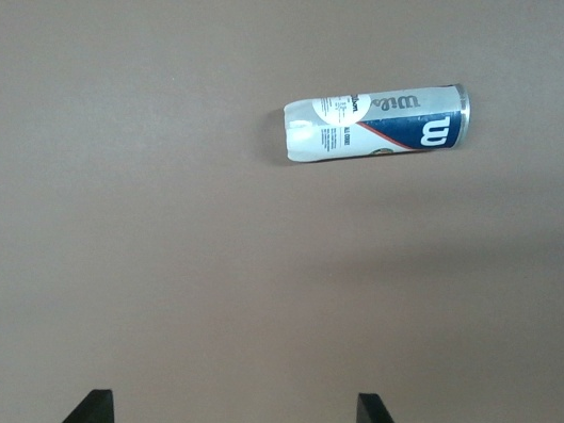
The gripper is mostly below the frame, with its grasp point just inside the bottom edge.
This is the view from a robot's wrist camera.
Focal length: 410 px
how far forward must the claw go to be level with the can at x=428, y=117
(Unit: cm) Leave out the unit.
33.6
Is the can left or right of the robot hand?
right
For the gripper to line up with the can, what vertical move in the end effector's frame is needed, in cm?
up by 20.1
